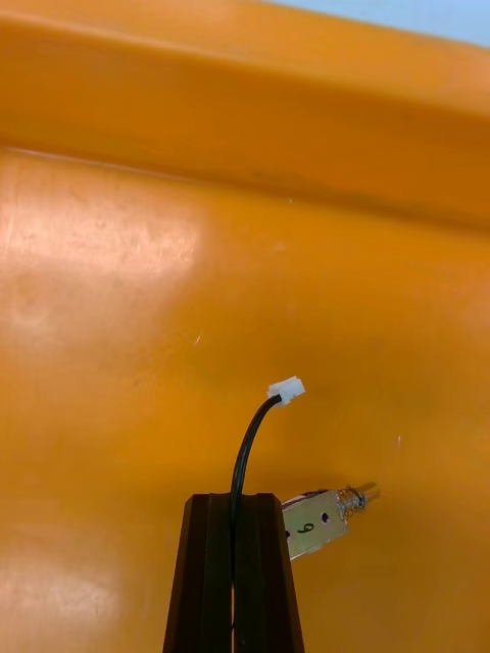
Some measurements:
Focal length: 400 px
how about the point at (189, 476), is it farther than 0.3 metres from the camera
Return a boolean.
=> false
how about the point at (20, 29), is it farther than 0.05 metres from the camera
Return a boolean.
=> true
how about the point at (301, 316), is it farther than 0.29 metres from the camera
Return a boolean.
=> false
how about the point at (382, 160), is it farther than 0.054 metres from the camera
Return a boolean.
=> true
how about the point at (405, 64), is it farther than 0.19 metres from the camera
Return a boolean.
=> false
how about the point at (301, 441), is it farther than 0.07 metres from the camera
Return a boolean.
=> true
